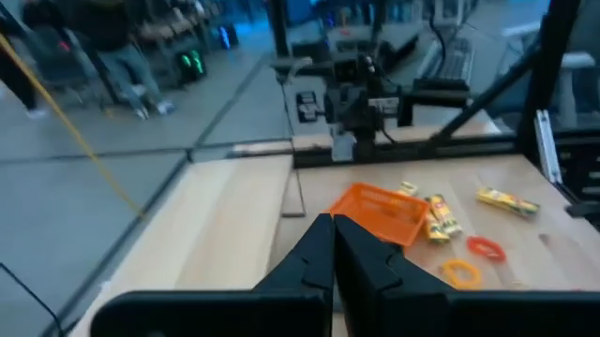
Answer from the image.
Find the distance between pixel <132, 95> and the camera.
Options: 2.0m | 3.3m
3.3m
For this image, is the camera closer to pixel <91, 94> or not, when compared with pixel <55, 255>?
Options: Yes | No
No
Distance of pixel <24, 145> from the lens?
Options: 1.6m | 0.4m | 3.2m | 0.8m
3.2m
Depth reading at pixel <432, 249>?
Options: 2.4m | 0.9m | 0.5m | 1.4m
0.5m
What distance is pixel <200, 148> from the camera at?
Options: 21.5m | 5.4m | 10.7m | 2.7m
2.7m
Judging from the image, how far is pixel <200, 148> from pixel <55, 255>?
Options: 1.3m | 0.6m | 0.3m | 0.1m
1.3m
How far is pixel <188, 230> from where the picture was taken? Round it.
0.4m
